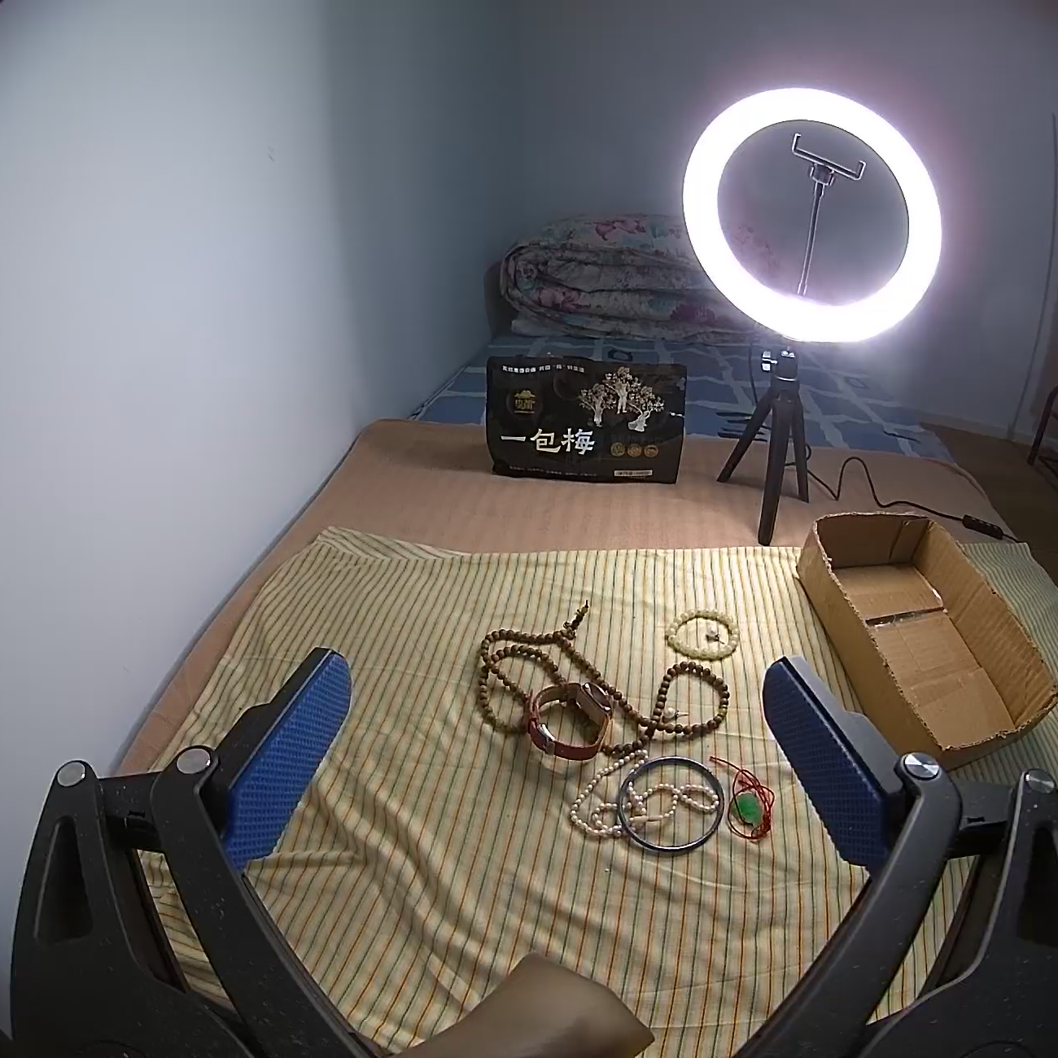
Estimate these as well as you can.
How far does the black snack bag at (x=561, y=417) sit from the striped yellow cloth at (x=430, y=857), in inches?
18.5in.

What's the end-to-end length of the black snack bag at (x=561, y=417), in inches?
9.1in.

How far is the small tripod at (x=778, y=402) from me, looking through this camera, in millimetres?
480mm.

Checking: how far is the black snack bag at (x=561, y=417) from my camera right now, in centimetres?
57.9cm.

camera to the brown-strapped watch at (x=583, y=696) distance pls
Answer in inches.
13.2in.

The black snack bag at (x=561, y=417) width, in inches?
5.7in.

